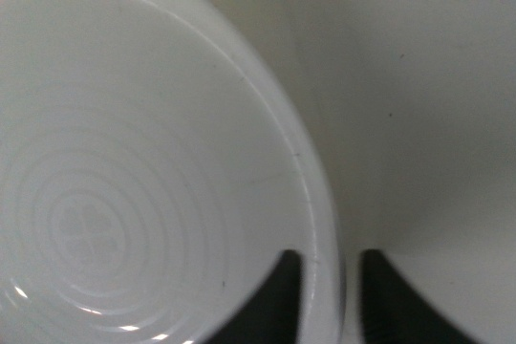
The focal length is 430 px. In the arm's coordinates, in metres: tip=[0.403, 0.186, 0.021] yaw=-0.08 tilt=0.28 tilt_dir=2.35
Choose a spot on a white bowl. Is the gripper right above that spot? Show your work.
White bowl: at (164, 187)
Spot straight below the gripper: (329, 283)
Error right in the image ≈ -0.049 m
Error up in the image ≈ 0.026 m
Image right, in the arm's axes = (cos(yaw), sin(yaw)) = (cos(-0.08), sin(-0.08)) = (0.997, -0.080)
Image up, in the arm's axes = (-sin(yaw), cos(yaw)) = (0.080, 0.997)
Move = error right * image right + error up * image up = -0.049 * (0.997, -0.080) + 0.026 * (0.080, 0.997) = (-0.047, 0.030) m
Goal = tip + move = (0.403, 0.186) + (-0.047, 0.030) = (0.356, 0.216) m
Length of the move = sqrt((-0.047)^2 + 0.030^2) = 0.056 m
Lined up (within 0.02 m)? 0.056 >= 0.02, so no
